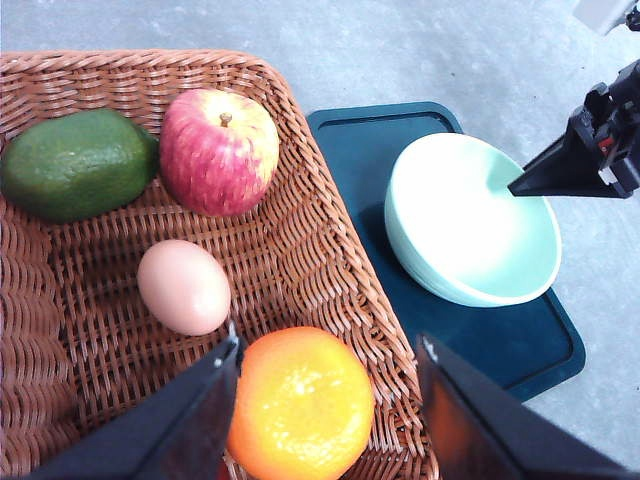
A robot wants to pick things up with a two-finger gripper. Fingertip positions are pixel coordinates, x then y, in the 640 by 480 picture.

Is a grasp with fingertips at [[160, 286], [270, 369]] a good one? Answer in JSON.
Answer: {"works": false, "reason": "finger_hits_object"}

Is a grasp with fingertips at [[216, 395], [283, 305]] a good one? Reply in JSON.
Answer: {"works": false, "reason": "misses"}

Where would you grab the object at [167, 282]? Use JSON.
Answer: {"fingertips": [[141, 341], [217, 257]]}

